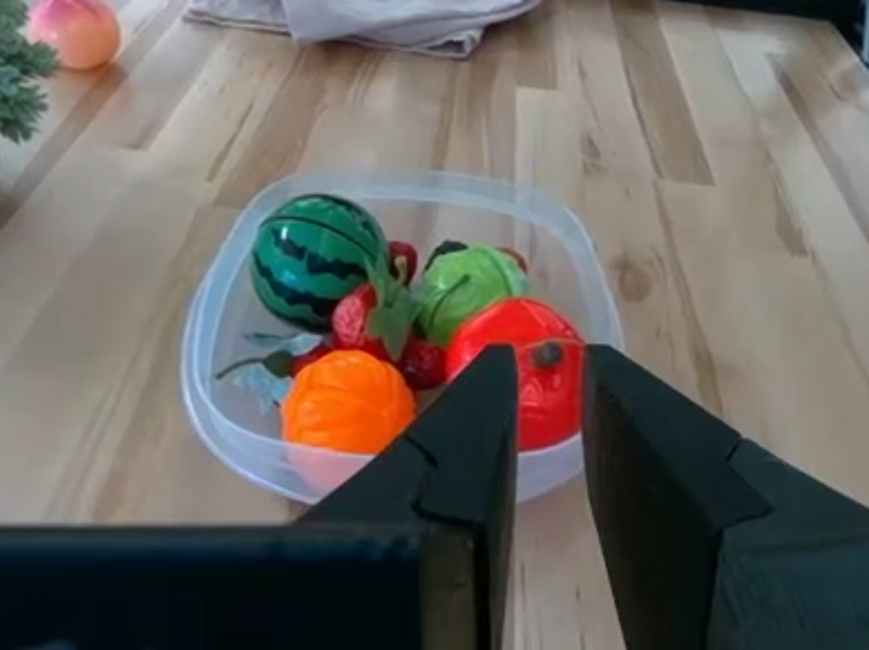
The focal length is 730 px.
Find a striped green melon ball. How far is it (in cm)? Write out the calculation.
Position in the image: (318, 246)
Endpoints: (269, 307), (354, 204)
Apparent size = sqrt((354 - 269)^2 + (307 - 204)^2) = 134 px
Real size ≈ 5.8 cm
Distance = focal length * real size / apparent size = 730 * 5.8 / 134 = 31.6 cm
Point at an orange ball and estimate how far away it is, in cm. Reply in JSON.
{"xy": [70, 16], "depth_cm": 48.1}
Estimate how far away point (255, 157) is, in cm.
45.0
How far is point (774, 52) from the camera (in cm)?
65.5
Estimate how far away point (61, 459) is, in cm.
28.5
